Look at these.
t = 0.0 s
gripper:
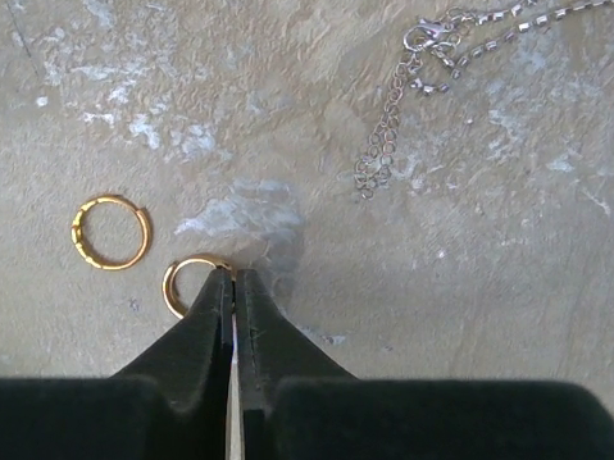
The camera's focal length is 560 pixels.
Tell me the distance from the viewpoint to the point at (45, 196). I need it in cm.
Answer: 14.4 cm
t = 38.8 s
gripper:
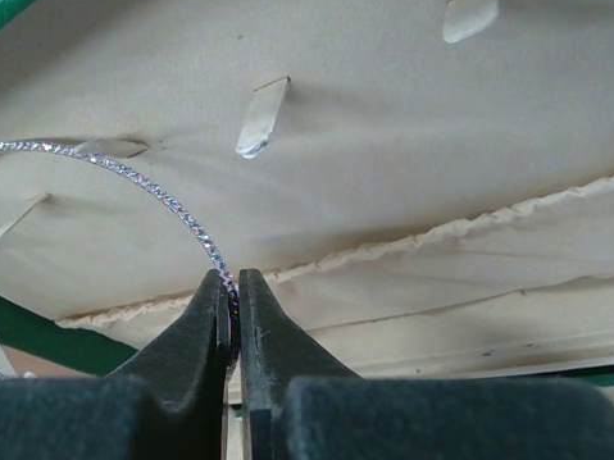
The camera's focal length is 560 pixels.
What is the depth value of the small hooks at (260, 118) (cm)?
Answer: 10.6 cm
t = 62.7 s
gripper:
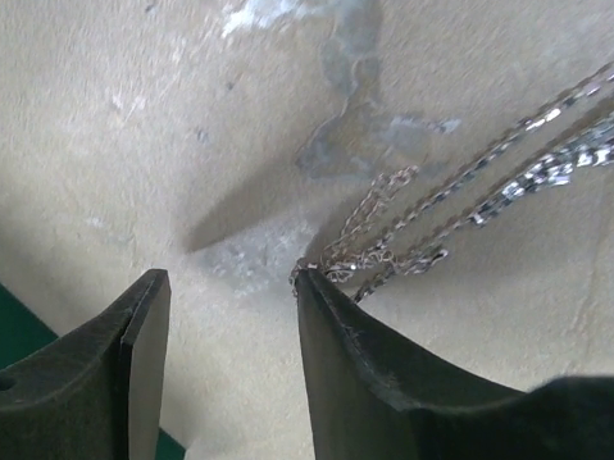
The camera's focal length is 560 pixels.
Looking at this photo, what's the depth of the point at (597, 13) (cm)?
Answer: 11.0 cm
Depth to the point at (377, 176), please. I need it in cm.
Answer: 13.5 cm
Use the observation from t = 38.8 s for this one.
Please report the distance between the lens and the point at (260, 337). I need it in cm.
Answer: 9.5 cm
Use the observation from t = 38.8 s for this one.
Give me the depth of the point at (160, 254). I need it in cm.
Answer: 17.5 cm
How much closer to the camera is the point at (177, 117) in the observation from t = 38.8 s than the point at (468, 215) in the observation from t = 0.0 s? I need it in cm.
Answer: 2.7 cm
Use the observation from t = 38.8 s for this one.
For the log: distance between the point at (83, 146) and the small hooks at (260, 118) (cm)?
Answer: 5.0 cm
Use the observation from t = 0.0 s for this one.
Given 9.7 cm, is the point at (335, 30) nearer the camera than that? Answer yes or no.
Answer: no
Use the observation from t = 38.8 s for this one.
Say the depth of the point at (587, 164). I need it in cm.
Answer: 13.3 cm
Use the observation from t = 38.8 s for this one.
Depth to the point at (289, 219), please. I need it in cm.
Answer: 15.6 cm
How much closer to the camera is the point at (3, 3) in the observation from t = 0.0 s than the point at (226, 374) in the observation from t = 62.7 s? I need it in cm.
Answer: 4.9 cm
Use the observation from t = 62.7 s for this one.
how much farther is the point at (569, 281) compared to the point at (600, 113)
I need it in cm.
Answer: 2.1 cm
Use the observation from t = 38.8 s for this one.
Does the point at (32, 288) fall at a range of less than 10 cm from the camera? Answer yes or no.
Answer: no
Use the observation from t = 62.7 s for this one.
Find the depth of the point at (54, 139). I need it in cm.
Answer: 14.4 cm
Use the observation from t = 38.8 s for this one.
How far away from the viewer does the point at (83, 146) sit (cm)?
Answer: 12.8 cm
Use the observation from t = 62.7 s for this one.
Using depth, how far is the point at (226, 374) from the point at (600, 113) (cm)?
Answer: 12.5 cm
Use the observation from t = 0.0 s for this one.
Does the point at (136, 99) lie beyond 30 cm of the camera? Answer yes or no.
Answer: no
